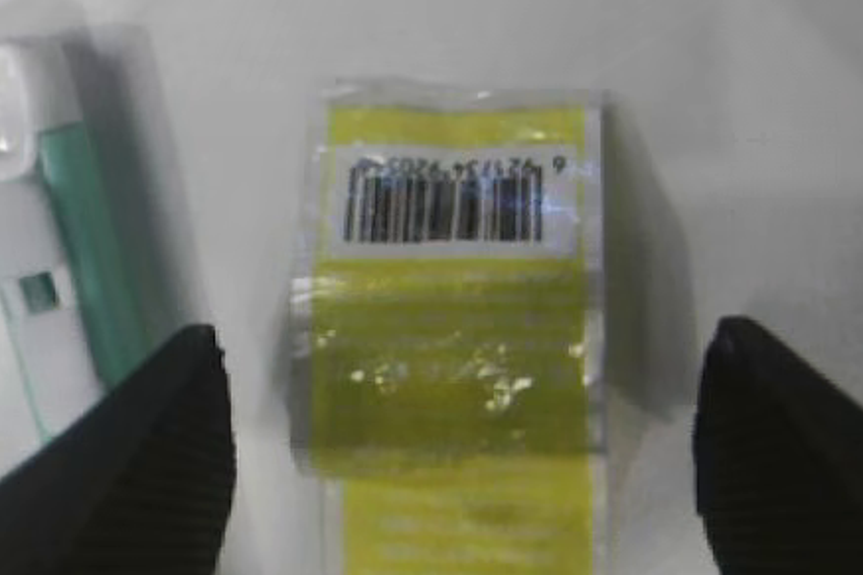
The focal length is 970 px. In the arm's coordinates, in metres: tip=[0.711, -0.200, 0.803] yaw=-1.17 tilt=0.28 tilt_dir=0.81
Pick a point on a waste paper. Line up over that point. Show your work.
Waste paper: at (455, 382)
Where the gripper would land: (456, 350)
Gap right in the image: about 0.000 m
Gap up in the image: about -0.002 m
Image right, in the arm's axes = (cos(yaw), sin(yaw)) = (cos(-1.17), sin(-1.17)) = (0.390, -0.921)
Image up, in the arm's axes = (-sin(yaw), cos(yaw)) = (0.921, 0.390)
Move = gap right * image right + gap up * image up = 0.000 * (0.390, -0.921) + (-0.002) * (0.921, 0.390) = (-0.002, -0.001) m
New position = tip + move = (0.711, -0.200) + (-0.002, -0.001) = (0.709, -0.201) m
Distance to move = sqrt((-0.002)^2 + (-0.001)^2) = 0.002 m
Lined up before the move (within 0.02 m)? 0.002 < 0.02, so yes
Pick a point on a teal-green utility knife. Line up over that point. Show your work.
Teal-green utility knife: at (66, 283)
Where the gripper would land: (456, 350)
Gap right in the image: about -0.048 m
Gap up in the image: about 0.009 m
Image right, in the arm's axes = (cos(yaw), sin(yaw)) = (cos(-1.17), sin(-1.17)) = (0.390, -0.921)
Image up, in the arm's axes = (-sin(yaw), cos(yaw)) = (0.921, 0.390)
Move = gap right * image right + gap up * image up = -0.048 * (0.390, -0.921) + 0.009 * (0.921, 0.390) = (-0.010, 0.048) m
New position = tip + move = (0.711, -0.200) + (-0.010, 0.048) = (0.701, -0.152) m
Distance to move = sqrt((-0.010)^2 + 0.048^2) = 0.049 m
Lined up before the move (within 0.02 m)? 0.049 >= 0.02, so no
